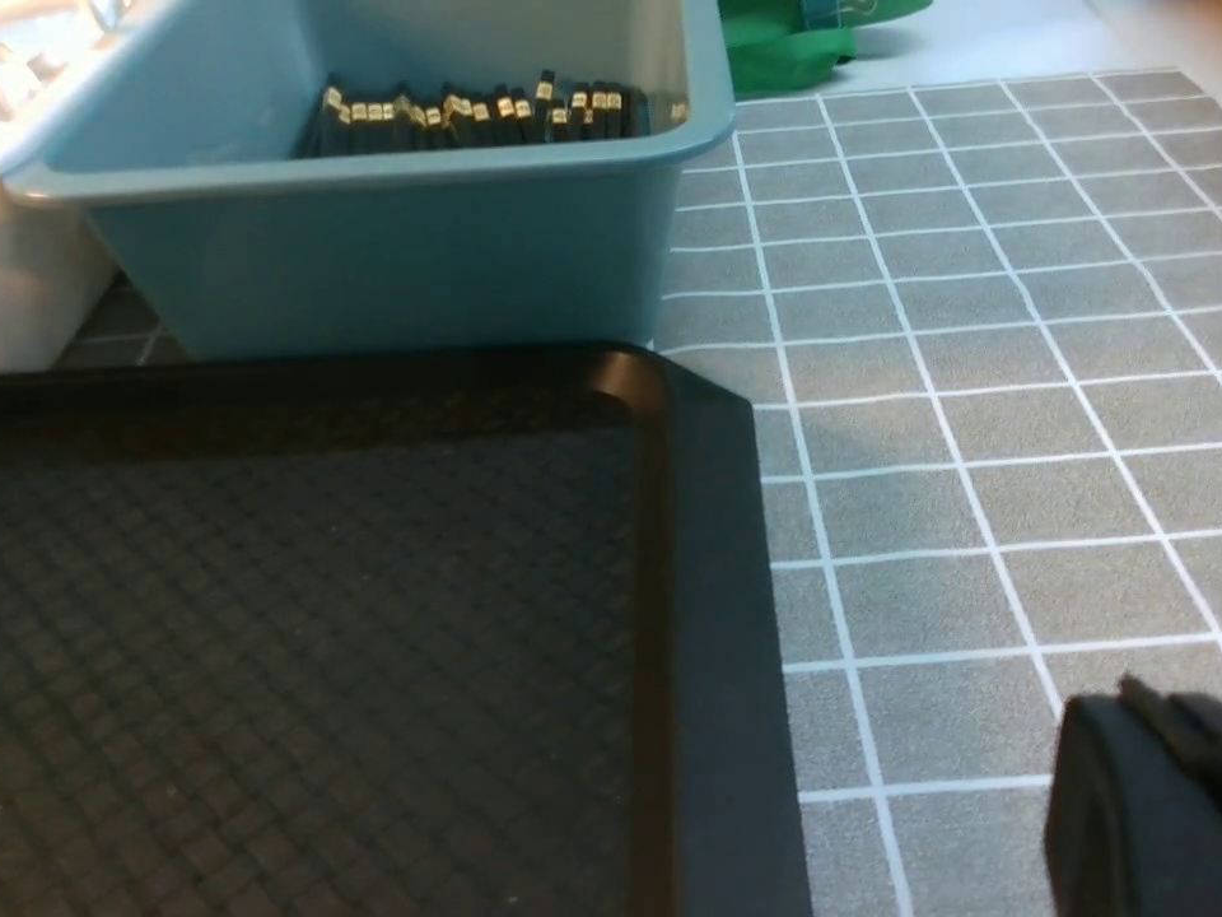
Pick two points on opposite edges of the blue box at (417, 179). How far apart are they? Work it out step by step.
Actual span ≈ 20.3 cm
Opposite edges: (8, 179), (677, 179)
Span in pixels = 677 - 8 = 669 px
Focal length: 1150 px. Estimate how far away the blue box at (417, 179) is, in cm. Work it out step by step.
Distance = focal length · actual span / span in pixels = 1150 · 20.3 / 669 = 34.9 cm
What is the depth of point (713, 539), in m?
0.30
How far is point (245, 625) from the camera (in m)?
0.33
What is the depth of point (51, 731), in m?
0.30
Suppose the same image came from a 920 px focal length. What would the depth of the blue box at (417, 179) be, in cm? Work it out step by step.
Distance = focal length · actual span / span in pixels = 920 · 20.3 / 669 = 27.9 cm
